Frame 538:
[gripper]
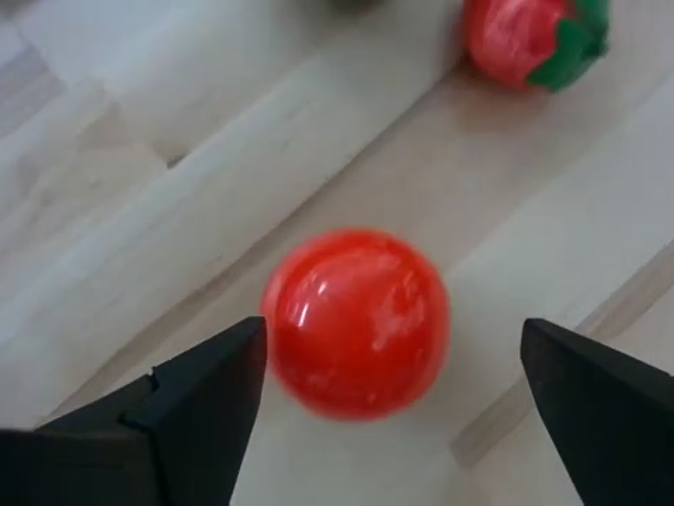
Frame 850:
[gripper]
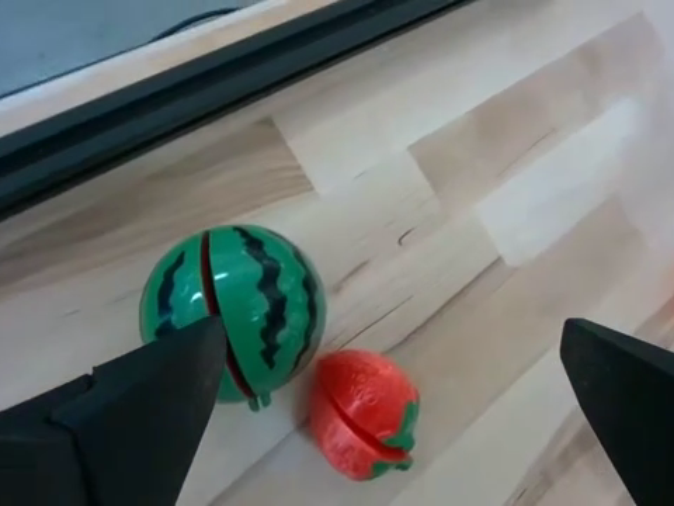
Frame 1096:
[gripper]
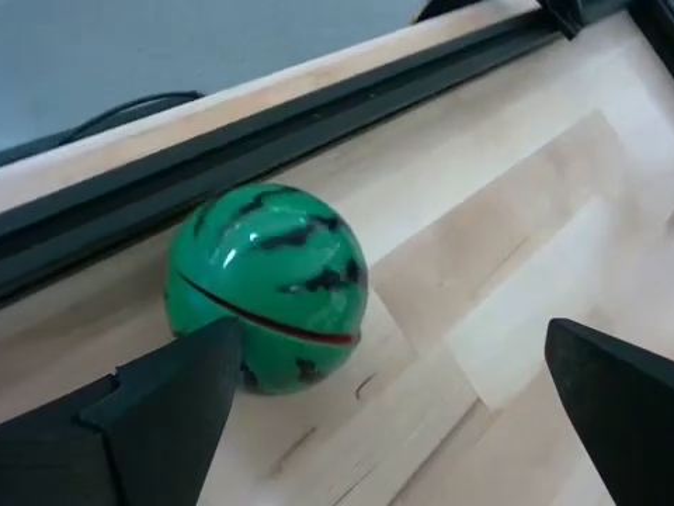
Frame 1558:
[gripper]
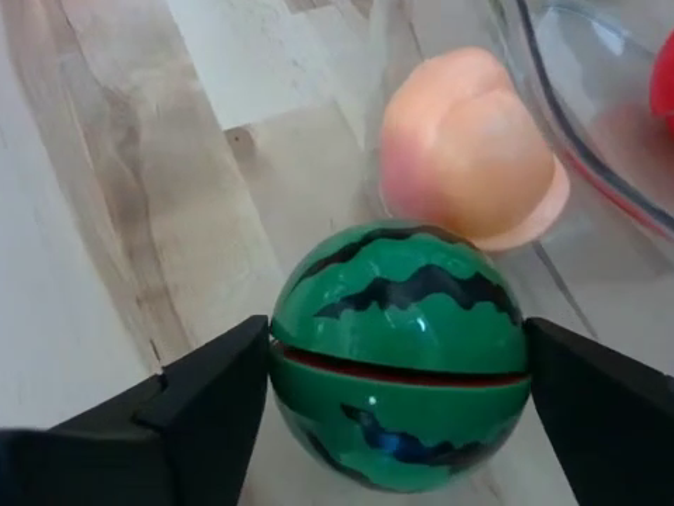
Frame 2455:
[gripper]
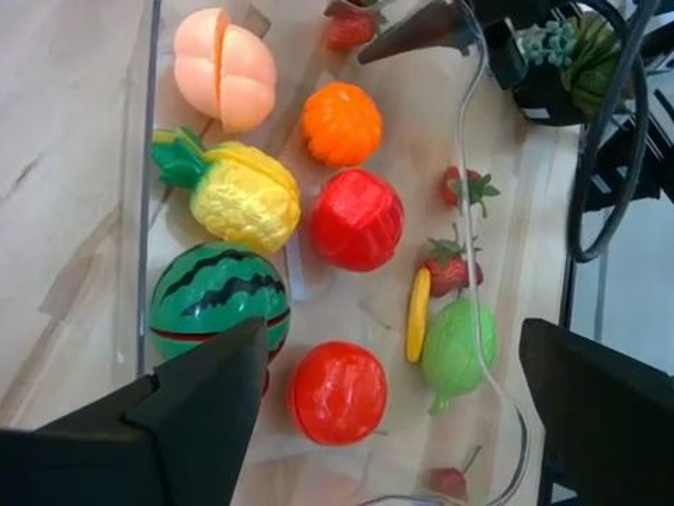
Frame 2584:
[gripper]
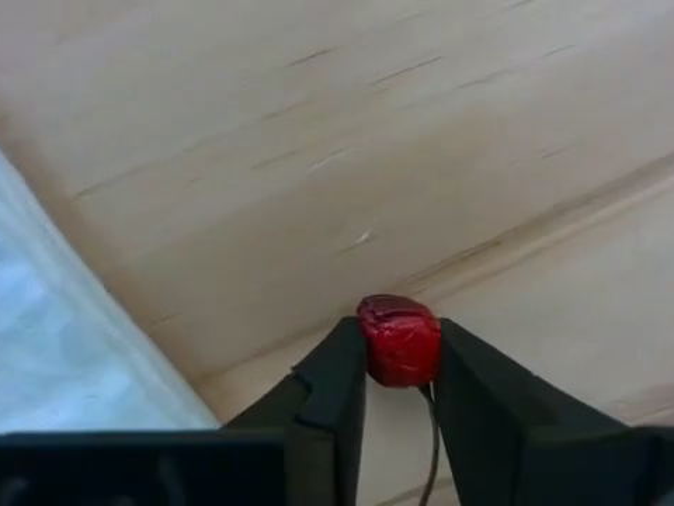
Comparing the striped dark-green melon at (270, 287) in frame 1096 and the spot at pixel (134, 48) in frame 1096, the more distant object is the spot at pixel (134, 48) in frame 1096.
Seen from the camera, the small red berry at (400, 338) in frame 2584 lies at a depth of 4 inches.
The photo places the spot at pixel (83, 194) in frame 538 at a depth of 6 inches.
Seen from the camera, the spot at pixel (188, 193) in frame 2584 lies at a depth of 4 inches.
